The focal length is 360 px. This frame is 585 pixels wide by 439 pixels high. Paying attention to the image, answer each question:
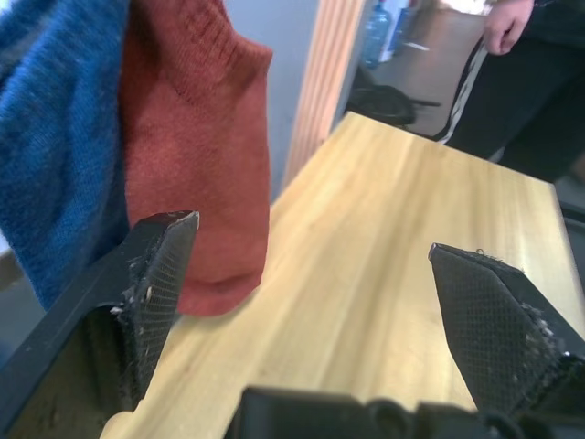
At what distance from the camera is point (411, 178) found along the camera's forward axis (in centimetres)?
43.5

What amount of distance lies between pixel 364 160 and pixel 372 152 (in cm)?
2.3

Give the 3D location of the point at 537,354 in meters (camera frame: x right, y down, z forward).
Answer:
(0.044, 0.024, 0.063)

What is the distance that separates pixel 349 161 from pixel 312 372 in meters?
0.293

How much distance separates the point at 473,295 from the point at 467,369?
17mm

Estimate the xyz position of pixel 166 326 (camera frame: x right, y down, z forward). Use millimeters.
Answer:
(-27, 24, 80)

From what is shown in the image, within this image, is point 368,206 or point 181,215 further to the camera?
point 368,206

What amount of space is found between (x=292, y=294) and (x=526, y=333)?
252 millimetres

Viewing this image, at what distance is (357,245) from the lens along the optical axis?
35.5 cm

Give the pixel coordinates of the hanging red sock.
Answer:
(197,156)

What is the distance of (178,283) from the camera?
0.088m

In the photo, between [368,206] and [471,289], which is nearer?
[471,289]

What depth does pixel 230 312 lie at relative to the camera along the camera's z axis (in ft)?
0.978

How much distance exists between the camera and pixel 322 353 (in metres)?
0.271

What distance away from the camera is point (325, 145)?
513 millimetres

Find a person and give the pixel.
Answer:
[513,64]

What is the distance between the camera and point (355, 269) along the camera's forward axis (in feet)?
1.084

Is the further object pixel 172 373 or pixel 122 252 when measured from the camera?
pixel 172 373

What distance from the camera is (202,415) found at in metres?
0.236
